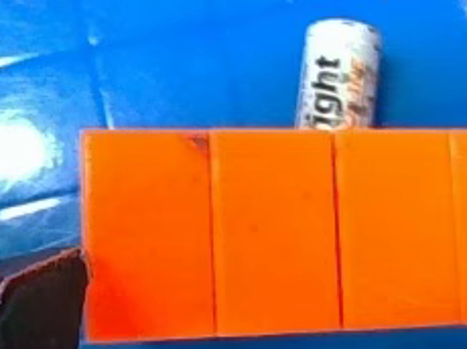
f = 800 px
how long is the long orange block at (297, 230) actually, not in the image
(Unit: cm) 3.0
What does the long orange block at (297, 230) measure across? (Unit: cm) 1.7
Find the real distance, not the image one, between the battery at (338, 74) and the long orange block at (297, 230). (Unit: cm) 3.2
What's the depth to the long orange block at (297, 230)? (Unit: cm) 11.5
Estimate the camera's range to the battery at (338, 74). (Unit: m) 0.131
